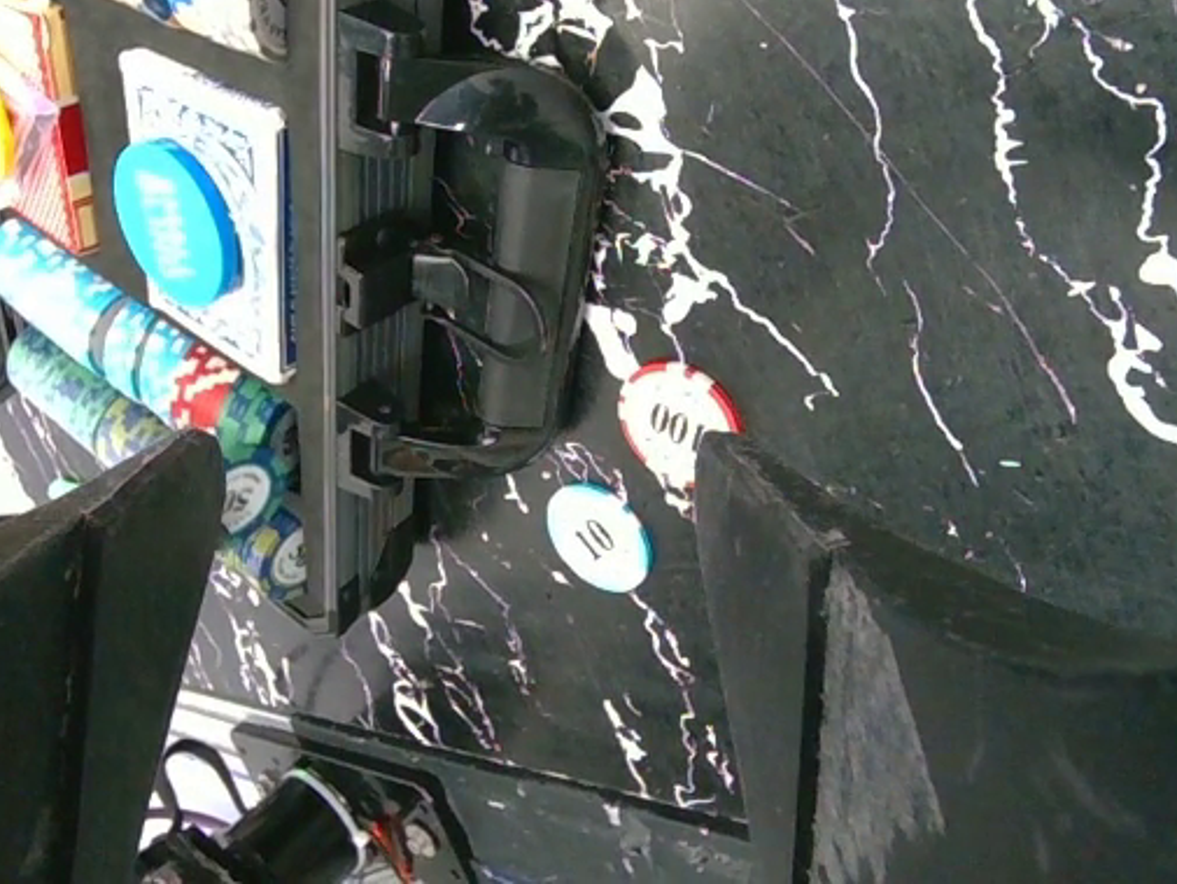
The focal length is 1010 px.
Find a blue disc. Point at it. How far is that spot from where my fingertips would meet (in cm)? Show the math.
Where the fingertips would meet: at (451, 454), depth ~ 14.9 cm
Blue disc: at (178, 220), depth ~ 28.4 cm
Forward = object depth - fingertip depth = 28.4 - 14.9 = 13.5 cm
Right of the fingertips ~ -8.4 cm
Down from the fingertips ~ -5.0 cm
Straight-line distance = sqrt(forward**2 + right**2 + down**2) = sqrt(13.5**2 + (-8.4)**2 + (-5.0)**2) = 16.7 cm
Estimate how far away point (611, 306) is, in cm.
29.4
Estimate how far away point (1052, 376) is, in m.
0.22
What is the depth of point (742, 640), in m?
0.12
